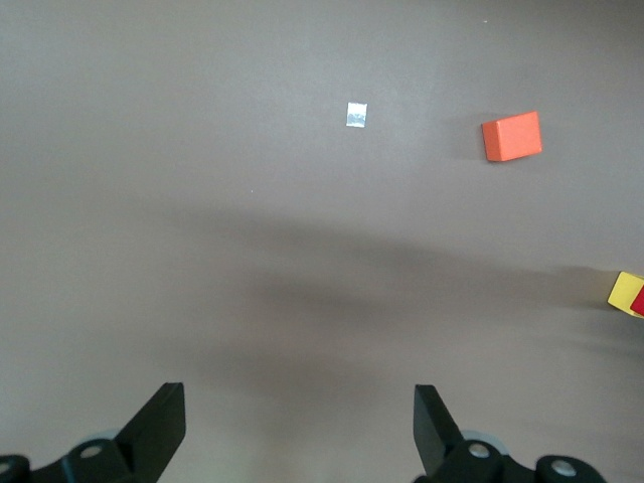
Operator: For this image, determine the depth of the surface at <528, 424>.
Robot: 60.7cm
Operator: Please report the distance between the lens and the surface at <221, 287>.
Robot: 56.6cm
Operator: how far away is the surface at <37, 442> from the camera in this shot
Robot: 63.9cm
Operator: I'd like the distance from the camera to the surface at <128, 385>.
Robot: 60.9cm
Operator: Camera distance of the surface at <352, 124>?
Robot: 50.9cm
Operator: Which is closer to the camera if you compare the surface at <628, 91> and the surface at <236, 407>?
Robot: The surface at <628, 91>
